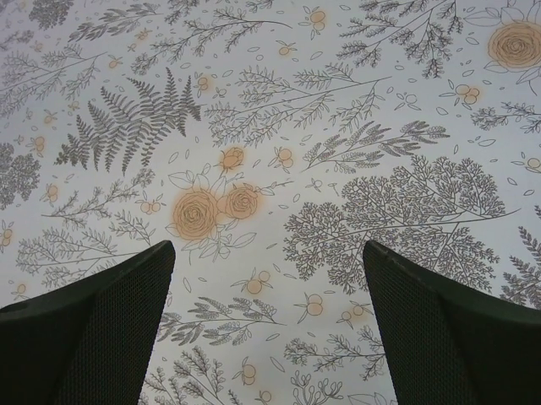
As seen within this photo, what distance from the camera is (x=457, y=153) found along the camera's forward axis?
0.780 ft

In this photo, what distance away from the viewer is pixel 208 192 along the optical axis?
276 millimetres

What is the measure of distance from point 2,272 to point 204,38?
29.1 centimetres

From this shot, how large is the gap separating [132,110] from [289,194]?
0.578ft

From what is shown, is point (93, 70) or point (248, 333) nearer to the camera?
point (248, 333)

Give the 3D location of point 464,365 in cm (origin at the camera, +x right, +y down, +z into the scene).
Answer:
(4.2, 3.5, 7.1)

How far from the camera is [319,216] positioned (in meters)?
0.251

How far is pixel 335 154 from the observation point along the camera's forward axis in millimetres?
259

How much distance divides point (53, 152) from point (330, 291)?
0.296 meters

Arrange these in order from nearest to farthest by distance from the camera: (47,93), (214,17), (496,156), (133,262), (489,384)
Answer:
(489,384)
(133,262)
(496,156)
(214,17)
(47,93)

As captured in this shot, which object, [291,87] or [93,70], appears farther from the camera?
[93,70]

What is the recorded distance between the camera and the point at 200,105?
297 millimetres

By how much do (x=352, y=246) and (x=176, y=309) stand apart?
0.145 metres

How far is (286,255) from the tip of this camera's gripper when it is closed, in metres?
0.103

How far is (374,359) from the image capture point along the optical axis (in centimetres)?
22.1

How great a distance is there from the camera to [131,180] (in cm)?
29.7

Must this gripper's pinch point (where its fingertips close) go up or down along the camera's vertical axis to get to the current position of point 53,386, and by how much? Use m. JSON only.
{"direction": "down", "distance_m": 0.019}

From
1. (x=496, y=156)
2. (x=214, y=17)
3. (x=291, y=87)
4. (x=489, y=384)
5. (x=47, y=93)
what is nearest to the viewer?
(x=489, y=384)

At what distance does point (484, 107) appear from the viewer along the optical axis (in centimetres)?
24.0

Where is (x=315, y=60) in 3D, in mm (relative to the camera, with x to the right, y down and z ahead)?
(38, -124, 281)

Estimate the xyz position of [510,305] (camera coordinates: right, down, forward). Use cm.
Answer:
(5.8, 2.4, 8.0)

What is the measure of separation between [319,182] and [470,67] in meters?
0.143

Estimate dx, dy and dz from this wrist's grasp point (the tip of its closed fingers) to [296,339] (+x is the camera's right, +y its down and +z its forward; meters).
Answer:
(0.019, 0.076, 0.086)

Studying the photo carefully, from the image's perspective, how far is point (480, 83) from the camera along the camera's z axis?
24.5 cm

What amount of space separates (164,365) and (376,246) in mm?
201

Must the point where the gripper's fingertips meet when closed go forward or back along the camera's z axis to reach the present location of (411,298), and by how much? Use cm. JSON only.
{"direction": "back", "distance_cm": 5.1}
